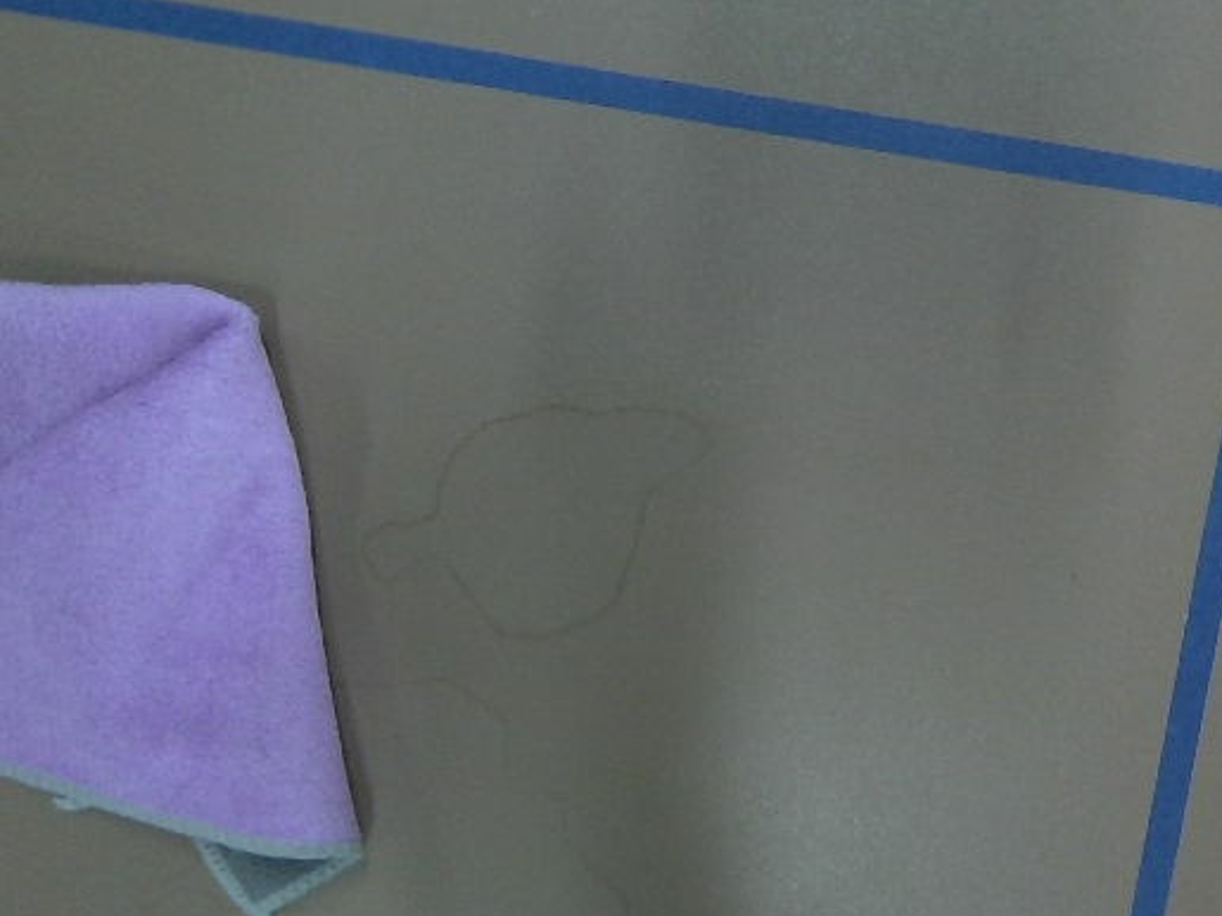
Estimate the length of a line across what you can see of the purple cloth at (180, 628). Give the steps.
Physical size: about 15.3 cm
Edges: (180, 288), (180, 831)
Size in the image = 831 - 288 = 543 px
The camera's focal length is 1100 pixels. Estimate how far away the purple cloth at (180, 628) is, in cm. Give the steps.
Distance from the camera = focal length * physical size / size in the image = 1100 * 15.3 / 543 = 31.0 cm
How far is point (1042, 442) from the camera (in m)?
0.319
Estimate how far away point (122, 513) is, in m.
0.300
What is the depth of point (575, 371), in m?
0.320
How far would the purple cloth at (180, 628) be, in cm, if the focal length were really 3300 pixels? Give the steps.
Distance from the camera = focal length * physical size / size in the image = 3300 * 15.3 / 543 = 93.0 cm
